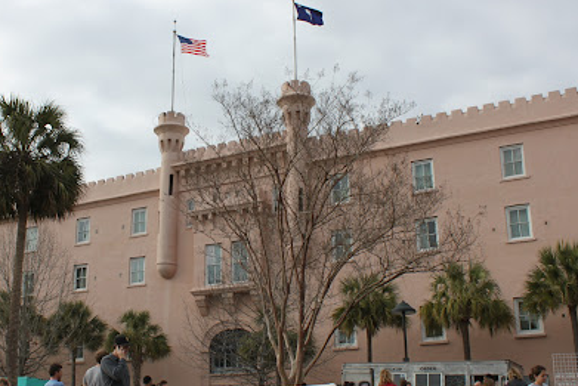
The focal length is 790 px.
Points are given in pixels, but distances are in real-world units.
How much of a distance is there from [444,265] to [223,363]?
19176 mm

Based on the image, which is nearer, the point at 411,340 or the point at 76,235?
the point at 411,340

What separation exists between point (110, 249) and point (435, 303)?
17.9 m

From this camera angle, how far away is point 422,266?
699 inches

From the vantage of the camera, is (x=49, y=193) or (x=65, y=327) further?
(x=65, y=327)

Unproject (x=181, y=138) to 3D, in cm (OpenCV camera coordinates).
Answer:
(-522, -265, 3779)

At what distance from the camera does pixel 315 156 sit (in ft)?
59.9

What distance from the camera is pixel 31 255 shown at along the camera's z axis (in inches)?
1521

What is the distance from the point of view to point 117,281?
38738 mm

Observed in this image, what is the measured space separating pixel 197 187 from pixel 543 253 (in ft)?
49.0

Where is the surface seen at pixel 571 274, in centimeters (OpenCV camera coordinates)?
(946, 275, 2747)

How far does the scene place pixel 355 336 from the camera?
107 feet

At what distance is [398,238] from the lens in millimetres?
18232

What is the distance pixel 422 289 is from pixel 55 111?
50.7 ft

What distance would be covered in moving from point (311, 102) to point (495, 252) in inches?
359

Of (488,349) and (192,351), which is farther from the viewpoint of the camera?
(192,351)

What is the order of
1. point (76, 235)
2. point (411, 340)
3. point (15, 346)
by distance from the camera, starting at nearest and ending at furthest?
point (15, 346)
point (411, 340)
point (76, 235)

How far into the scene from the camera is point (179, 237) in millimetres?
37084

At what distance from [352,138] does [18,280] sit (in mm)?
11390

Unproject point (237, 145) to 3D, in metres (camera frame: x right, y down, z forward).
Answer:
(-1.93, -1.75, 29.14)

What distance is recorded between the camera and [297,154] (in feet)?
60.0

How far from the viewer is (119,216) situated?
131 feet

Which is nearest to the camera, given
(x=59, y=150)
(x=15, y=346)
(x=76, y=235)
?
(x=15, y=346)
